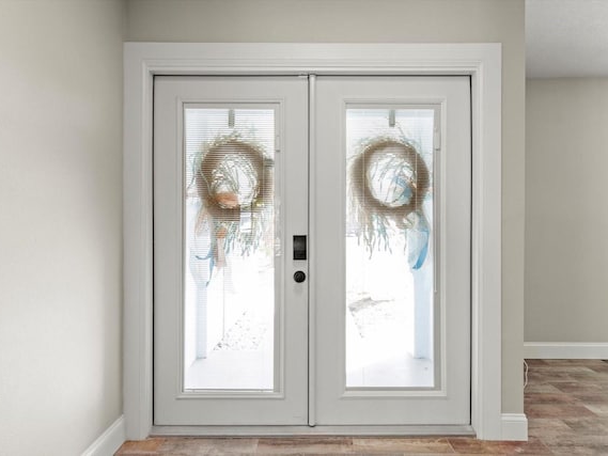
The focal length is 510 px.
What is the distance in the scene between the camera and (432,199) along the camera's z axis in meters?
2.84

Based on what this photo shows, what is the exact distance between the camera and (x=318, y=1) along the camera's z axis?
9.06 ft

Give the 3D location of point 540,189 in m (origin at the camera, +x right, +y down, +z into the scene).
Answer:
(2.16, -0.35, 4.61)

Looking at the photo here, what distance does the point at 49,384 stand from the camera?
2005 millimetres

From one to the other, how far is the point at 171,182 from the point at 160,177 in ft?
0.21

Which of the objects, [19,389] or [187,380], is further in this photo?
[187,380]

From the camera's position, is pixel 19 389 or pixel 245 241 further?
pixel 245 241

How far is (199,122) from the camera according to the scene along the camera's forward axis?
9.35 ft

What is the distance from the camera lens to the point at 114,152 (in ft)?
8.68

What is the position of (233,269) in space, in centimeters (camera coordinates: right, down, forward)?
(-39, 23, 285)

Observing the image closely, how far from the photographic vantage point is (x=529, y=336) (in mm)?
4640

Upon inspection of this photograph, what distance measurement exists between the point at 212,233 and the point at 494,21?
1934mm

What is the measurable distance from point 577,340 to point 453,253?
8.60 feet

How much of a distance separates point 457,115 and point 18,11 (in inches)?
83.5

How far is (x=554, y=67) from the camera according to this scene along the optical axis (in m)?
4.35

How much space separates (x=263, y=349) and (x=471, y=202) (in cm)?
143

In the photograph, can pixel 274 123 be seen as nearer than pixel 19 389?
No

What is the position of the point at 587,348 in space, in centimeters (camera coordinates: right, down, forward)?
(259, 111, 461)

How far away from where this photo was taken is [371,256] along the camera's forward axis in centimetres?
285

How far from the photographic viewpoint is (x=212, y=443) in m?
2.71

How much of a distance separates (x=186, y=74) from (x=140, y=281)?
1166 millimetres
